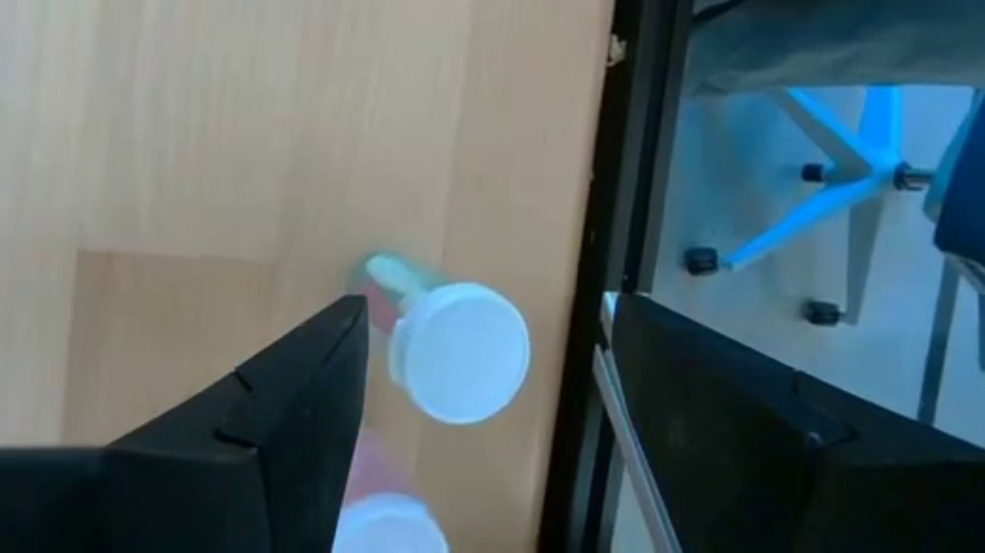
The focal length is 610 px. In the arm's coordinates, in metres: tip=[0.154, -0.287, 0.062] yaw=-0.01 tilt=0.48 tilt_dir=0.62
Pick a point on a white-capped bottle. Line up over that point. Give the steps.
White-capped bottle: at (461, 351)
Going straight down, the gripper lands at: (471, 317)
Gap right in the picture ≈ -0.002 m
Gap up in the picture ≈ -0.007 m
Picture right, in the arm's axes = (cos(yaw), sin(yaw)) = (cos(-0.01), sin(-0.01)) = (1.000, -0.010)
Picture up, in the arm's axes = (-sin(yaw), cos(yaw)) = (0.010, 1.000)
Move = gap right × picture right + gap up × picture up = -0.002 × (1.000, -0.010) + (-0.007) × (0.010, 1.000) = (-0.002, -0.007) m
Goal = tip + move = (0.154, -0.287) + (-0.002, -0.007) = (0.152, -0.294) m
Length of the move = √((-0.002)² + (-0.007)²) = 0.007 m
Already lined up (within 0.02 m)? 0.007 < 0.02, so yes
